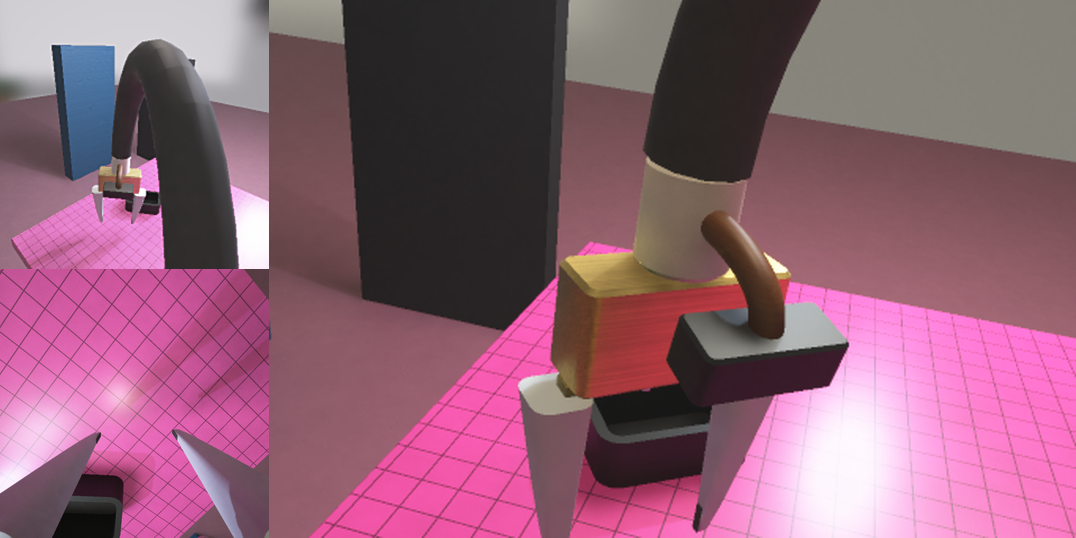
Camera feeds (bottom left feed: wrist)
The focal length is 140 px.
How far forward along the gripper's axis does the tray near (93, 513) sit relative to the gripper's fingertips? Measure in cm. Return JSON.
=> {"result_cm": 2.5}
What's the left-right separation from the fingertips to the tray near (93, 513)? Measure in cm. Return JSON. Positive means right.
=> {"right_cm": -6.0}
